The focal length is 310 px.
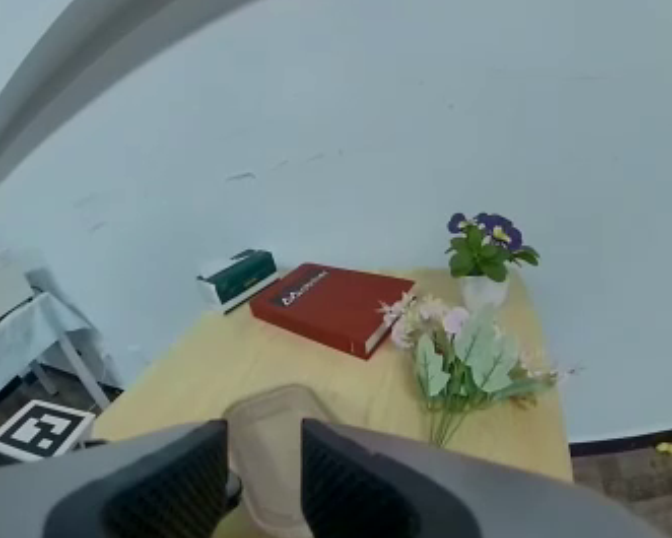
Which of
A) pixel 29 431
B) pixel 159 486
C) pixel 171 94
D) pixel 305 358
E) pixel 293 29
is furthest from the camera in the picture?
pixel 171 94

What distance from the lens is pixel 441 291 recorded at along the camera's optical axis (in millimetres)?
543

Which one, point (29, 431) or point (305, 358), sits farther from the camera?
point (305, 358)

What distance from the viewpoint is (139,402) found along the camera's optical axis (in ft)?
1.261

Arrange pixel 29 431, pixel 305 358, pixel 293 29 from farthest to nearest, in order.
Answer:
pixel 293 29, pixel 305 358, pixel 29 431

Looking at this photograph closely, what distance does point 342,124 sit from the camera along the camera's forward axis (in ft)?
1.830

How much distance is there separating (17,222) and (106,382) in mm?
992

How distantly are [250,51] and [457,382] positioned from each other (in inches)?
25.72

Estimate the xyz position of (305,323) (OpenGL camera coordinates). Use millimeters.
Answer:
(-45, -85, -469)

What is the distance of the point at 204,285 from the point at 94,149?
58.5 cm

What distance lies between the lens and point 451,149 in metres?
0.539

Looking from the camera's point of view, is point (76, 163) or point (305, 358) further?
point (76, 163)

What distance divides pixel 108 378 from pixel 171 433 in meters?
1.758

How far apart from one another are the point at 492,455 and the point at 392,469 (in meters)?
0.275

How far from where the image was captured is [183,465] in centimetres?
7.1

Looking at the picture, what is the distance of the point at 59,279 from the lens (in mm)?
1020

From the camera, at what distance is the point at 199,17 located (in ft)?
1.613

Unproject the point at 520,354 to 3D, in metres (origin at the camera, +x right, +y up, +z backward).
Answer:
(0.203, -0.090, -0.318)

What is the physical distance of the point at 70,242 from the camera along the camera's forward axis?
2.921ft

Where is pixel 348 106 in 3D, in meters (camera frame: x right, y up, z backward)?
(0.032, 0.300, -0.541)

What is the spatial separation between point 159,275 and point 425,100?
2.756 feet

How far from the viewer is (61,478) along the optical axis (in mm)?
46

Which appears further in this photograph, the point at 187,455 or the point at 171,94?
the point at 171,94
